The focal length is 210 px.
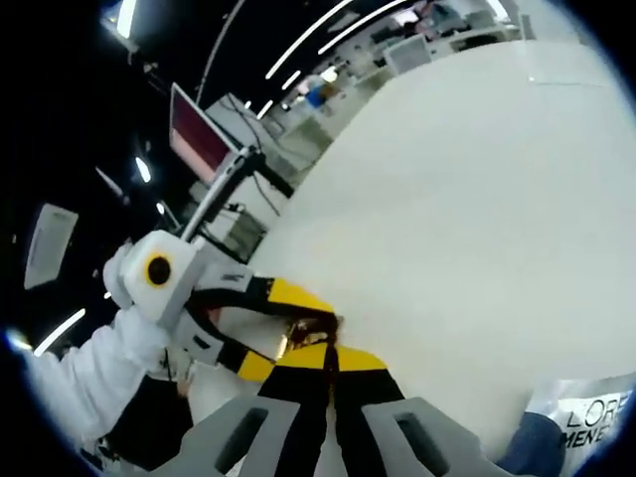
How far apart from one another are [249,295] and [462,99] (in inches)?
13.77

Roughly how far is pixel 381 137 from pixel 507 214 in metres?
0.248

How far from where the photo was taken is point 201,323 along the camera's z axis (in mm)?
143

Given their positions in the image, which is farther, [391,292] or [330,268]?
[330,268]

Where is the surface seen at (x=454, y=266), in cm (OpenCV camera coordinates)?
(7.0, 1.1, 10.4)

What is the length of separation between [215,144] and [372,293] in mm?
452

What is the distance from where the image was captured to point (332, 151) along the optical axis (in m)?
0.419

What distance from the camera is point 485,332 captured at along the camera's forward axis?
2.82 inches

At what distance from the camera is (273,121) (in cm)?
351.1

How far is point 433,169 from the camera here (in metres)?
0.163

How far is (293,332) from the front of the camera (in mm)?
160

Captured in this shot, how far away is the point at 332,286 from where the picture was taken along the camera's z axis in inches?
6.57

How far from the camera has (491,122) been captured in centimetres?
13.7

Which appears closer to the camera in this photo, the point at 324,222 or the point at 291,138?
the point at 324,222

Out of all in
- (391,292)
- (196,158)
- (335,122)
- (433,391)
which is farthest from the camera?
(335,122)

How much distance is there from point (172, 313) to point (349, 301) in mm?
146

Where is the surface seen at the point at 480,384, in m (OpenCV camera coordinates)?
(0.064, 0.059, 0.059)

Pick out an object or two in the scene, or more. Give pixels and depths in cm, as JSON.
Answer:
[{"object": "sachet", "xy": [310, 328], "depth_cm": 15.0}]
